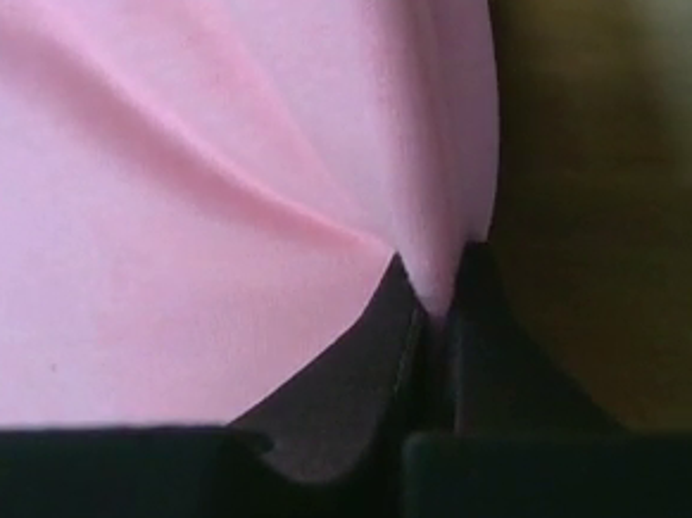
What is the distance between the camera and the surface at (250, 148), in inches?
7.0 in
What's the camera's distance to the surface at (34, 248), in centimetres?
23.5 cm
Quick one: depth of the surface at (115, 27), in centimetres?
18.9 cm
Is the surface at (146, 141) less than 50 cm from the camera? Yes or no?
yes
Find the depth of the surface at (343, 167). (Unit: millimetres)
160 mm
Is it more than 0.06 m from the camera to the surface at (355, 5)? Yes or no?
yes
